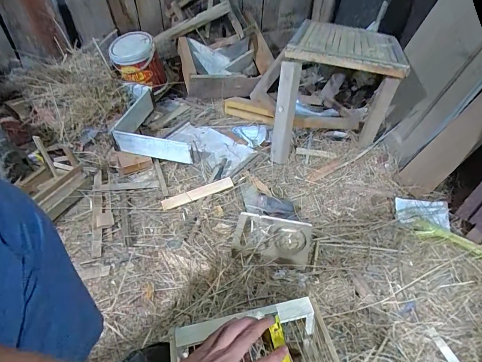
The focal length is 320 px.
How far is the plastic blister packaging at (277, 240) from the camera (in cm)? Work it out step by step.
Edges: (233, 232), (311, 246)
Physical size ≈ 20.2 cm
Size in the image = √((311 − 233)² + (246 − 232)²) = 79 px
Depth = focal length × physical size ÷ size in the image = 320 × 20.2 ÷ 79 = 81.8 cm
